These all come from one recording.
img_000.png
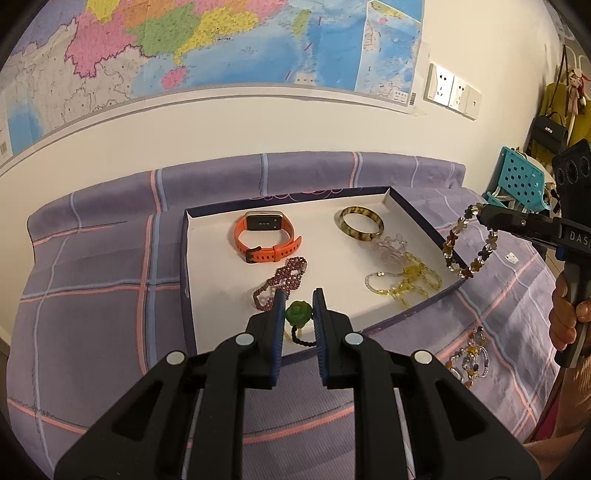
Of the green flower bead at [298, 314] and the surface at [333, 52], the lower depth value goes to the green flower bead at [298, 314].
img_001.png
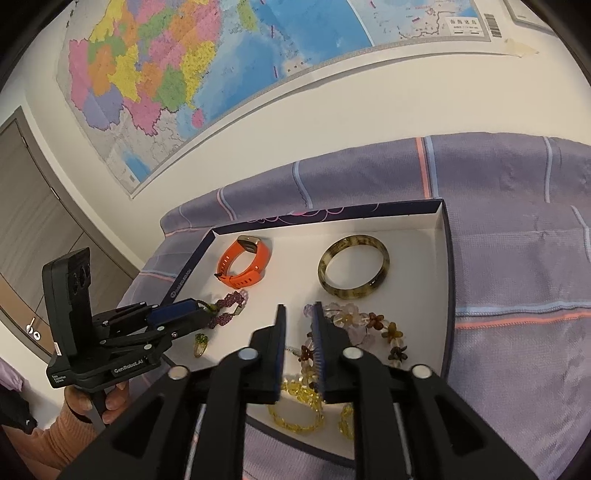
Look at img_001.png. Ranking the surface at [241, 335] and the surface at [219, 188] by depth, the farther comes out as the surface at [219, 188].
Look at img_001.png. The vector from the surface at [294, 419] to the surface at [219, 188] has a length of 384 millimeters.
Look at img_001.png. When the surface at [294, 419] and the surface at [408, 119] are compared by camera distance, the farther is the surface at [408, 119].
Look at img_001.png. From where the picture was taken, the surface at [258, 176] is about 334 millimeters away.
